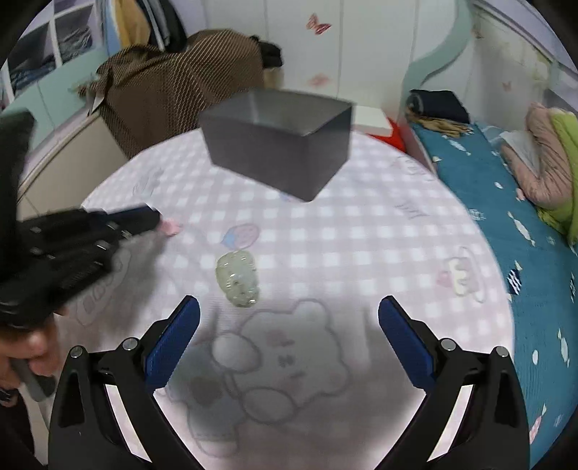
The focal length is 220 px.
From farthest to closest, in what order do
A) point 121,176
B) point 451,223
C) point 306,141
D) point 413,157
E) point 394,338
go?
1. point 413,157
2. point 121,176
3. point 451,223
4. point 306,141
5. point 394,338

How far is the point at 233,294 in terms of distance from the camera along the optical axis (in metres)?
0.15

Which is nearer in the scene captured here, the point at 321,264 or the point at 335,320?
the point at 335,320

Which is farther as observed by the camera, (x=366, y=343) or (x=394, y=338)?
(x=366, y=343)

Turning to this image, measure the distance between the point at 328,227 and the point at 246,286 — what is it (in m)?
0.08

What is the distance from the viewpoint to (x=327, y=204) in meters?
0.20

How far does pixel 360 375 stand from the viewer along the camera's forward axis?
0.366 feet

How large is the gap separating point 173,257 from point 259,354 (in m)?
0.11

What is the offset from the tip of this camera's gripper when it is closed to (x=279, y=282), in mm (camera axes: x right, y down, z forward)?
(-8, -3, 26)

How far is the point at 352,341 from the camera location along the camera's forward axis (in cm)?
12.6

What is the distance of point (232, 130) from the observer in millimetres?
187

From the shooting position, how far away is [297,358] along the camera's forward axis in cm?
12.3

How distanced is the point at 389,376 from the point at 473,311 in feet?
0.29

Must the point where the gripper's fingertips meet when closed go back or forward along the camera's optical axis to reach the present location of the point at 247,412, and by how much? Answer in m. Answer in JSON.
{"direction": "back", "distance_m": 0.028}

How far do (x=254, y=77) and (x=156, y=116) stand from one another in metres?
0.42

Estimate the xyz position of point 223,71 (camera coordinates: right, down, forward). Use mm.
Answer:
(-212, -536, 564)

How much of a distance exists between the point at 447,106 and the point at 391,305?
3.897 feet

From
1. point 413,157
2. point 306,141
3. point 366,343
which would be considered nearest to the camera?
point 366,343

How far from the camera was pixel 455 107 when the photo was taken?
735 mm

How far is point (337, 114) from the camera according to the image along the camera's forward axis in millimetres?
169

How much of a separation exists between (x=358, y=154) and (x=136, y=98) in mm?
747

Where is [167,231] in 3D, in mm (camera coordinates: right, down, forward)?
(-111, -3, 183)

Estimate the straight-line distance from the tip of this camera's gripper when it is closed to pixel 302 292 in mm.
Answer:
22

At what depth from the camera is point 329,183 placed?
215mm

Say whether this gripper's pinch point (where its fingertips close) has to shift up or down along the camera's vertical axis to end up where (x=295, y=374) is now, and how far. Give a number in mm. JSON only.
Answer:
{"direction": "down", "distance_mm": 47}

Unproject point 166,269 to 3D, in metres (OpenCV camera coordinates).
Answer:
(-0.103, 0.029, 0.167)

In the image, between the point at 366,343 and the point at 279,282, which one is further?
the point at 279,282
